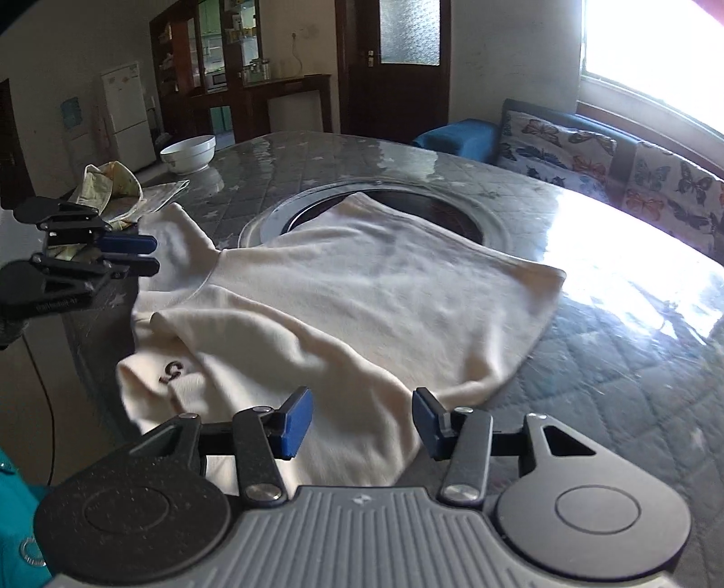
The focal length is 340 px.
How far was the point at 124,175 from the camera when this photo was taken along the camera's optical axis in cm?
46.5

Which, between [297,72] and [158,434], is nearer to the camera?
[158,434]

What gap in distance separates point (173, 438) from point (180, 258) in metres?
0.328

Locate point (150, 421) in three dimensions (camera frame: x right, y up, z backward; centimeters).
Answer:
(-14.1, -7.2, -18.2)

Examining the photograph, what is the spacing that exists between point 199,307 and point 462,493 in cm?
25.8

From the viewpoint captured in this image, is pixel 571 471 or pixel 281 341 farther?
pixel 281 341

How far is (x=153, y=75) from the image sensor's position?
287.9cm

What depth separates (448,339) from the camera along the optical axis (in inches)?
9.51

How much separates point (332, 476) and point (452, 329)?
0.142 meters

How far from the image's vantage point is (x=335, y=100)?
7.089ft

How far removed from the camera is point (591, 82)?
4.869 ft

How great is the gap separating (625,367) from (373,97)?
2575 millimetres

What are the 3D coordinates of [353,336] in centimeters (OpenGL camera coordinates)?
(-0.7, -1.7, -24.8)

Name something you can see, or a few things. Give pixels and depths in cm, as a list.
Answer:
- grey quilted table (611, 385): 20.4 cm
- round metal-rimmed inset (272, 217): 42.0 cm
- cream shirt (362, 290): 29.0 cm
- crumpled patterned cloth (113, 186): 46.8 cm
- white bowl (188, 154): 57.1 cm

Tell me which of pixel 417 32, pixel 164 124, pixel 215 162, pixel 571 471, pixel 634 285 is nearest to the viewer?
pixel 571 471

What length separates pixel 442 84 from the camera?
168.6 cm

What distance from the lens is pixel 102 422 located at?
0.191 meters

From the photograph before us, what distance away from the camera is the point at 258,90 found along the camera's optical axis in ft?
5.644
